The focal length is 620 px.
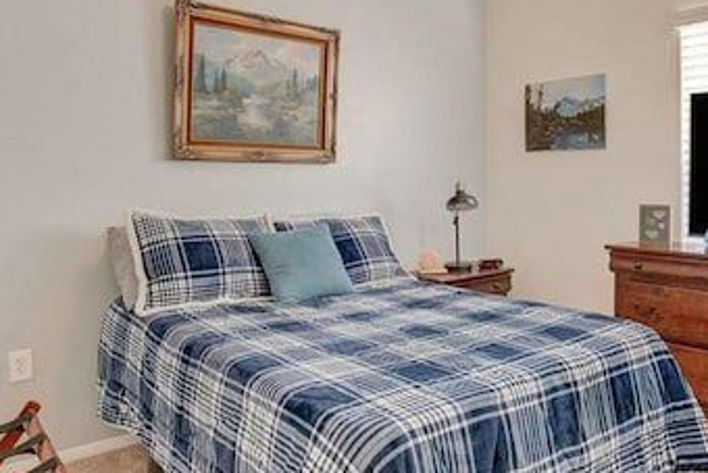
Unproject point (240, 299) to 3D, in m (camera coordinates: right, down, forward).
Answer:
(-0.46, 0.25, 2.72)

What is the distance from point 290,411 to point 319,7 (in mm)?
2488

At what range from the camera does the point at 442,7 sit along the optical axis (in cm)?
398

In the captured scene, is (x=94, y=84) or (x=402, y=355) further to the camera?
(x=94, y=84)

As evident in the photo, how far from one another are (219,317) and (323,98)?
1474mm

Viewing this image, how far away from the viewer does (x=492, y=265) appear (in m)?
3.75

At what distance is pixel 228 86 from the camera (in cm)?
311

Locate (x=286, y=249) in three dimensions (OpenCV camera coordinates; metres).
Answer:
(-0.28, 0.05, 2.79)

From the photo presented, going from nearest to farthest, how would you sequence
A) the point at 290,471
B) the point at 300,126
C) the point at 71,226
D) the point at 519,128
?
1. the point at 290,471
2. the point at 71,226
3. the point at 300,126
4. the point at 519,128

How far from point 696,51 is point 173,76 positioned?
105 inches

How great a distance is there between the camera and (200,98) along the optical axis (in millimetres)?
3044

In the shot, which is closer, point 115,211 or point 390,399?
point 390,399

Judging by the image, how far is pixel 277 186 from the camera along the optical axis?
336 centimetres

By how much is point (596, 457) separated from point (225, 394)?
109 cm

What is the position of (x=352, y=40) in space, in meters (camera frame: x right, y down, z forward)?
(0.00, -1.15, 3.57)

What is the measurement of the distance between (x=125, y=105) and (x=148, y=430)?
140 centimetres

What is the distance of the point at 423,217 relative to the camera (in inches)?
157

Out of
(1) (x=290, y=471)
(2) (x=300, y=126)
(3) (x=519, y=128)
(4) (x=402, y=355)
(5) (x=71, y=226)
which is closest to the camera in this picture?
(1) (x=290, y=471)

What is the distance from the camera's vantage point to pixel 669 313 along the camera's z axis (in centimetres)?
279

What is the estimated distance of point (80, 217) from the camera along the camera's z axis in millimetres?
2822

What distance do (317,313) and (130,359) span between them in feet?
2.39

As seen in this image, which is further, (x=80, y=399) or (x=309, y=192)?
(x=309, y=192)

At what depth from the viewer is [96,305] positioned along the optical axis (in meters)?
2.90
